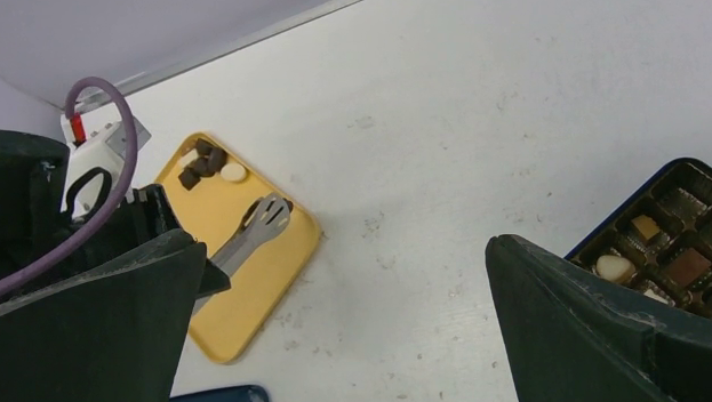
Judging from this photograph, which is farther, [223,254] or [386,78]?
[386,78]

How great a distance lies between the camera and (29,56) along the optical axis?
829 mm

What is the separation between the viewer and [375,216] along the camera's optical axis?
606mm

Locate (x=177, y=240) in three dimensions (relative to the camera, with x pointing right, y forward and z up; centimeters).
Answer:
(-4.8, 13.4, -1.1)

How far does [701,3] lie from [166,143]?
74.9 centimetres

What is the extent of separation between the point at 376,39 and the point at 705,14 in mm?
388

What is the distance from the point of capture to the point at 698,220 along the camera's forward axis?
1.425ft

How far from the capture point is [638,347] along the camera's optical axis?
0.075 m

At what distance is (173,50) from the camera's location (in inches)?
33.70

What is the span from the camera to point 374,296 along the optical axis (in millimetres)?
576

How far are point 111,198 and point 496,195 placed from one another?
15.26 inches

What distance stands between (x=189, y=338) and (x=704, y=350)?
2.204ft

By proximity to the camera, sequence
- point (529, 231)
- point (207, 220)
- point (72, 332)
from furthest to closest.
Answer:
point (207, 220) → point (529, 231) → point (72, 332)

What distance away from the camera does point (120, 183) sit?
1.189 feet

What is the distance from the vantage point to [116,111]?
0.891 m

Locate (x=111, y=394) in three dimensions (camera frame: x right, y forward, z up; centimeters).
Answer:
(-4.7, 9.7, -3.8)

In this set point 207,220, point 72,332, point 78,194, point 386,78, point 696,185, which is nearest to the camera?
point 72,332

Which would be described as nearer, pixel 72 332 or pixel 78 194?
pixel 72 332

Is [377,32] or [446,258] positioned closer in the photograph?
[446,258]

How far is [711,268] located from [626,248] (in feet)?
0.217

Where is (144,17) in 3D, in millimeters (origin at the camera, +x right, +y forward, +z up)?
(-341, 780, 296)

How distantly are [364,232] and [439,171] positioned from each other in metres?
0.116

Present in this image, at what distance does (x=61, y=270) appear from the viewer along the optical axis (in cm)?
32.1
